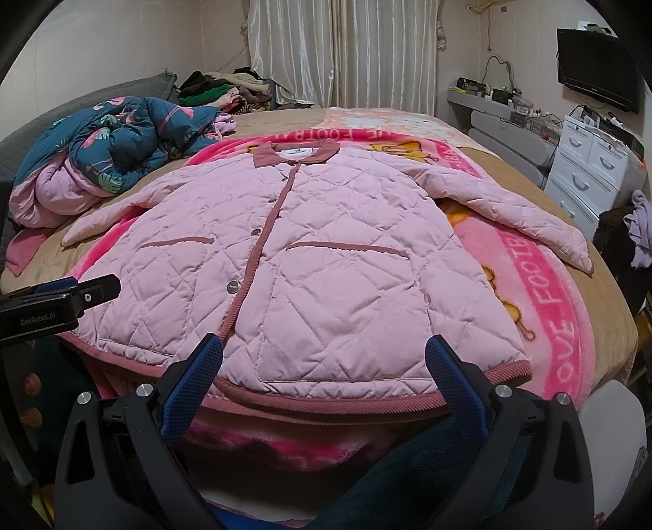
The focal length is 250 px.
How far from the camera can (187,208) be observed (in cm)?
40.6

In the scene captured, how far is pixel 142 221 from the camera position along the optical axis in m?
0.373

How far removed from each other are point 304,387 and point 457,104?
10.430 feet

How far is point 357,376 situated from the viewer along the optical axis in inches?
6.96

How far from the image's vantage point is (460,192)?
0.380 m

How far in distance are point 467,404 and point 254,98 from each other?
2.708m

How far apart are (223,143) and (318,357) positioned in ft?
2.857

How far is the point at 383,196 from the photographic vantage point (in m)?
0.398

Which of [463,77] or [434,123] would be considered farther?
[463,77]

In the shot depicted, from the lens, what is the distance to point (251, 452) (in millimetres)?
195

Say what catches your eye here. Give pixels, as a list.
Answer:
- wall television [595,78]
- bright pink blanket [550,302]

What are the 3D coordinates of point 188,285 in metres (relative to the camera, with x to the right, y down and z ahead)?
(-0.153, 0.020, 0.251)

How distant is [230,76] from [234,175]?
7.397 ft

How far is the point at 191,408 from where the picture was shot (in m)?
0.074

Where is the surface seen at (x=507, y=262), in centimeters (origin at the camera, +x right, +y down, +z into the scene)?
(27.5, -0.8, 30.1)

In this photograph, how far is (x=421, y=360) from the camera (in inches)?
6.99

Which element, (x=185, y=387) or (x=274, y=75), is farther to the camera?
(x=274, y=75)

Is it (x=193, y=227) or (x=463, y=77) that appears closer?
(x=193, y=227)
